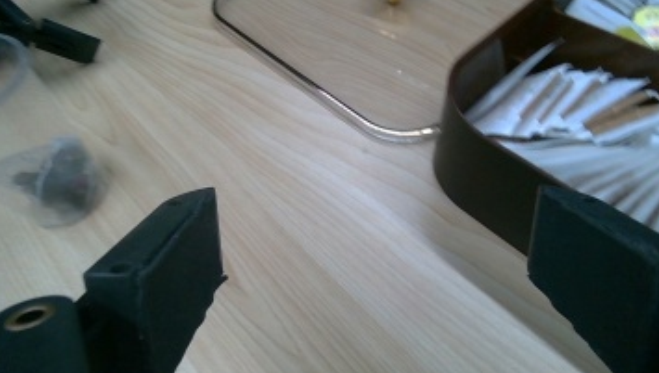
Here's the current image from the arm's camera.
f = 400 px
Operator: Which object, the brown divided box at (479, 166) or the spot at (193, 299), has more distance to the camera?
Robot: The brown divided box at (479, 166).
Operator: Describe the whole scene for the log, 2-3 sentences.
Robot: Two black gripper jaws frame a light wood-grain surface. A dark brown organizer holding thin, mostly white packets is at the right, with a bent shiny metal rod next to it. On the left there's a blurry dark item that seems to be in clear plastic, and a black object sits near the top left corner.
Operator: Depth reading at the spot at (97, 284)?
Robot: 6.4 centimetres.
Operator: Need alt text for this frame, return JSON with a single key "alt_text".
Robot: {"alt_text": "Wrist camera view of a light wood-grain surface with a dark brown organizer of paper packets, a bent metal rod and a small dark item in clear plastic."}
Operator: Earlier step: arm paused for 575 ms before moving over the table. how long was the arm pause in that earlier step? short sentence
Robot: The arm paused for 575 ms.
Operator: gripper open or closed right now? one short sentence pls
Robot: The gripper is open, with a wide gap between its two jaws.
